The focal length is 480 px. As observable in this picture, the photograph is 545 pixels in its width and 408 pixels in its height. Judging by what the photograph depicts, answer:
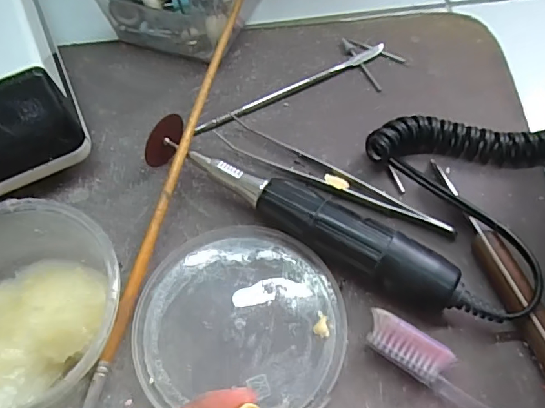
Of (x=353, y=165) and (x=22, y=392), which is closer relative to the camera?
(x=22, y=392)

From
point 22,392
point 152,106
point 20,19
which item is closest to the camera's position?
point 22,392

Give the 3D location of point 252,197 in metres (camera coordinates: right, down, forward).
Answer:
(-0.010, -0.004, 0.255)

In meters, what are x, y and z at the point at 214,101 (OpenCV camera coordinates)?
(-0.037, -0.066, 0.312)

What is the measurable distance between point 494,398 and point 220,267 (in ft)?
0.48

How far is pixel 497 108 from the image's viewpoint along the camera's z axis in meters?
0.30

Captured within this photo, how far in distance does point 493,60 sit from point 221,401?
0.868ft

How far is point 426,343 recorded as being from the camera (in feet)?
0.72

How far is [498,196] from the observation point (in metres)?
0.27

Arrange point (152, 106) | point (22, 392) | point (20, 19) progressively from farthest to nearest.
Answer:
1. point (152, 106)
2. point (20, 19)
3. point (22, 392)

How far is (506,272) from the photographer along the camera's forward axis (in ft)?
0.78

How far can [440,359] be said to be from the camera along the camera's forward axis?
0.22 m

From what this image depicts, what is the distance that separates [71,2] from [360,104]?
0.23 meters

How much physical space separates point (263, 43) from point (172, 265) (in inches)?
6.57

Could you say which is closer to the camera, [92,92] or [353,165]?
[353,165]

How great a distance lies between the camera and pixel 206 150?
0.970 ft

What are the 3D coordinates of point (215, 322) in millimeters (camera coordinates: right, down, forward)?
(-29, 61, 248)

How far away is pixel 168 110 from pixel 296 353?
0.17 m

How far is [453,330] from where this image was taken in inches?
9.45

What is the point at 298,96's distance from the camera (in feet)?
1.01

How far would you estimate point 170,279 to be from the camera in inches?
10.09
